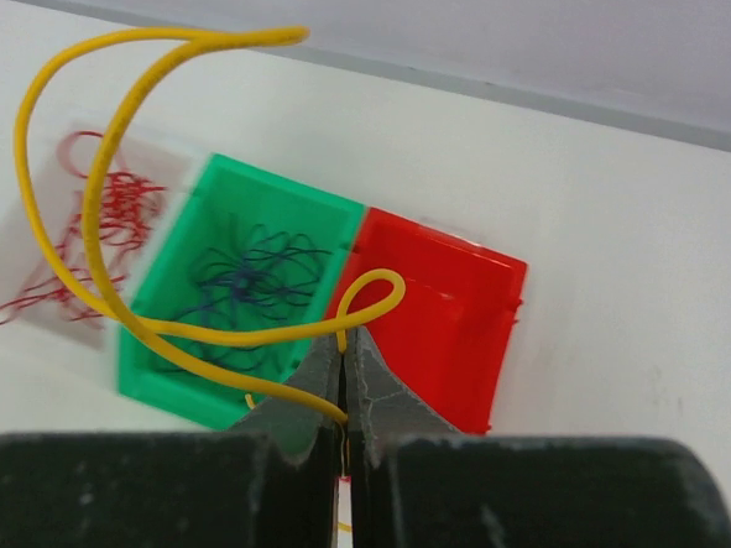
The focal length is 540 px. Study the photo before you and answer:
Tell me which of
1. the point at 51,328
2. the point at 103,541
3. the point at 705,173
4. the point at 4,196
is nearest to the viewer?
the point at 103,541

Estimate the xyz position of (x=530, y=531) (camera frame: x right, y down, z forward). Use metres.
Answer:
(0.009, 0.015, 0.031)

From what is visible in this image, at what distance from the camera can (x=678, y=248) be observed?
1.566 feet

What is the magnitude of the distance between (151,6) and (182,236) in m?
0.30

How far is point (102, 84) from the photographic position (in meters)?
0.49

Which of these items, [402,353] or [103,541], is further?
[402,353]

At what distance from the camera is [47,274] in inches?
16.26

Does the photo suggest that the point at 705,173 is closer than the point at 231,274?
No

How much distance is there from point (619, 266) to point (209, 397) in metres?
0.35

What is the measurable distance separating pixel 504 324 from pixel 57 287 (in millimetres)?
337

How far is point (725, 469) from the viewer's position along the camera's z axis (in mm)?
413

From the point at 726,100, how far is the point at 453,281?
329mm

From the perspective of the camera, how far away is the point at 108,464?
0.108 feet

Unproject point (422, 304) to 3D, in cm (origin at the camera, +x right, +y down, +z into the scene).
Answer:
(4.6, 2.5, 43.8)

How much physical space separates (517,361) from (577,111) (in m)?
0.26

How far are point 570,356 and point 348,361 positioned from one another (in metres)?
0.37

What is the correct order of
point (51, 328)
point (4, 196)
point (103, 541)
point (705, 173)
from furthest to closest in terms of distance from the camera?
1. point (705, 173)
2. point (4, 196)
3. point (51, 328)
4. point (103, 541)

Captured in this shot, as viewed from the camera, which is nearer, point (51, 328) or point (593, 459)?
point (593, 459)

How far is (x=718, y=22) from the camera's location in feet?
1.43

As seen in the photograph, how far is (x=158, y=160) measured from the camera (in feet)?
1.27

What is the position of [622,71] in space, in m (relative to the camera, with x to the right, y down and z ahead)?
(0.237, -0.187, 0.498)

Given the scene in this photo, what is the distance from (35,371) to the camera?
398 millimetres

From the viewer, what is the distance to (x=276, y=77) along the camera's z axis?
1.672 ft
